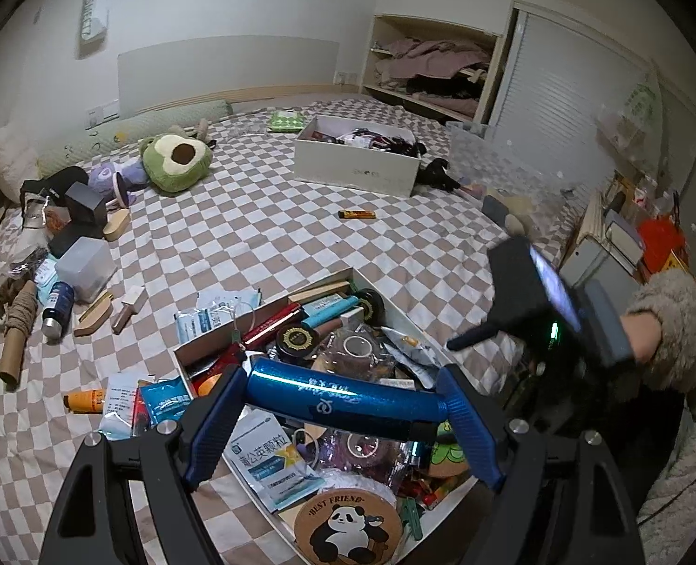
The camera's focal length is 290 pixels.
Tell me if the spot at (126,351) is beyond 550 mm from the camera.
no
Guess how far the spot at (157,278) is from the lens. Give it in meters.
It's roughly 0.404 m from the lens.
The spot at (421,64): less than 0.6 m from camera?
no
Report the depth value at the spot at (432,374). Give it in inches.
About 11.4 in.
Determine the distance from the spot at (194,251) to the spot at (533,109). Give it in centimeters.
Around 142.4 cm.
